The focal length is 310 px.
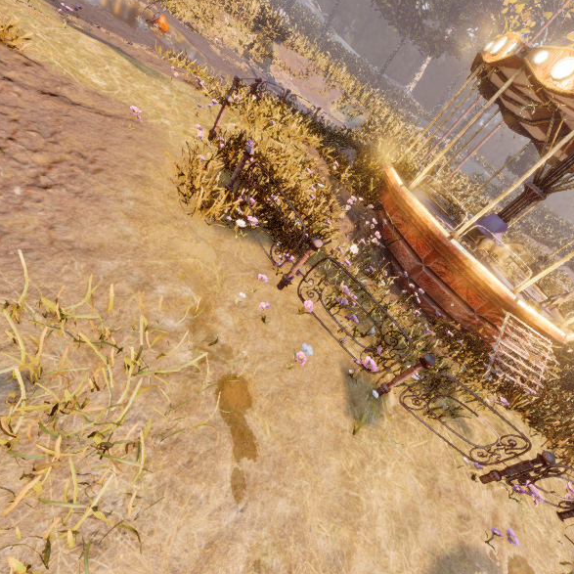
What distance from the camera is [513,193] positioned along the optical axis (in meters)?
43.9

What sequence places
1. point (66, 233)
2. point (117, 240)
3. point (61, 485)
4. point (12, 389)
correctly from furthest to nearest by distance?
point (117, 240) → point (66, 233) → point (12, 389) → point (61, 485)

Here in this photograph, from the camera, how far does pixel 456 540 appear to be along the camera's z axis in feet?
11.1

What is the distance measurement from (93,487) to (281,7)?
5978cm

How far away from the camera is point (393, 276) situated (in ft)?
28.4

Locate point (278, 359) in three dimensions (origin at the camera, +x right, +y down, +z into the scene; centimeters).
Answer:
(-10, 86, 368)

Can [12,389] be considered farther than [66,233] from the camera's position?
No

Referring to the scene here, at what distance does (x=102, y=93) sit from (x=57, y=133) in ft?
6.00

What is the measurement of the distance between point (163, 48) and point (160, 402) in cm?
1247

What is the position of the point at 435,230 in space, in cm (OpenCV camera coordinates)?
(362, -137, 753)

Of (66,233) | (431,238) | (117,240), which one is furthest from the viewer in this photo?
(431,238)

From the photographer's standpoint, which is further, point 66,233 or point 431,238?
point 431,238

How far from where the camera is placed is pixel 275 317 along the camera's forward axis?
411 cm

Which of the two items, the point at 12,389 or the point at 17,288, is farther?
the point at 17,288

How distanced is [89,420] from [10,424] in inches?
16.9

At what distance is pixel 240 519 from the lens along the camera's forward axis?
2.39 meters

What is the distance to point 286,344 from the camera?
3.90 metres

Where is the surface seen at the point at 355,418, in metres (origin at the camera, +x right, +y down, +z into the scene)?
(0.84, 1.60, 3.75)

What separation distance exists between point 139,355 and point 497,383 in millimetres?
7504

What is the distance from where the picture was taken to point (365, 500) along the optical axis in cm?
310

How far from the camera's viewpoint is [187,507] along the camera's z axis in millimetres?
2235

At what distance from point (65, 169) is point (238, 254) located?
225 centimetres

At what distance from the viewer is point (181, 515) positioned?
2192 mm
